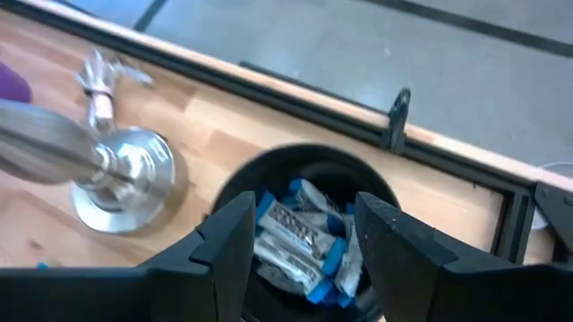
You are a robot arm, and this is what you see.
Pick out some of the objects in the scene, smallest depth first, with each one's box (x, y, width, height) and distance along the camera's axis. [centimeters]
blue and white packet: [334, 221, 29, 79], 25.8 cm
blue and white packet: [322, 288, 32, 21], 26.2 cm
blue and white packet: [255, 192, 92, 84], 26.6 cm
blue and white packet: [253, 232, 81, 72], 27.1 cm
black round bowl: [212, 144, 187, 178], 27.2 cm
blue and white packet: [296, 212, 50, 23], 28.2 cm
black metal frame: [1, 0, 572, 264], 28.8 cm
blue and white packet: [288, 178, 50, 35], 29.6 cm
blue and white packet: [280, 196, 21, 16], 31.0 cm
shiny metal stand: [0, 51, 188, 182], 31.4 cm

